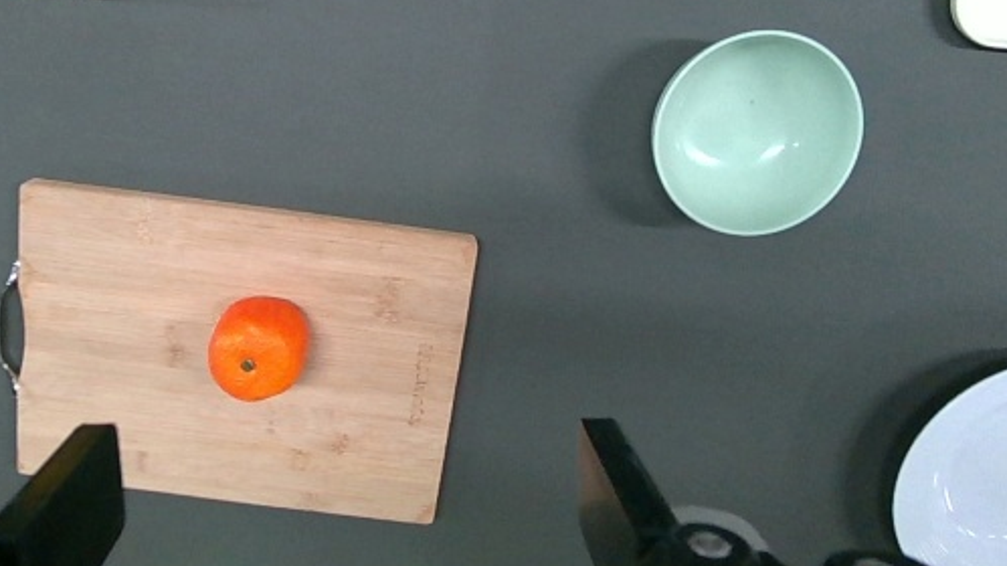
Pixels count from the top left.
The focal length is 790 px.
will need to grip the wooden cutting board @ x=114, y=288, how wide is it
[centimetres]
Around 33.0 centimetres
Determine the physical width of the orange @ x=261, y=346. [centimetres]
Around 6.8 centimetres
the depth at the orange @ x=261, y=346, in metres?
Around 0.528 metres
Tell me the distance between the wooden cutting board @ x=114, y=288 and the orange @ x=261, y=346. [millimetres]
Around 134 millimetres
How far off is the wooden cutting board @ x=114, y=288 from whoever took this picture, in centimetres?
Around 58.0 centimetres
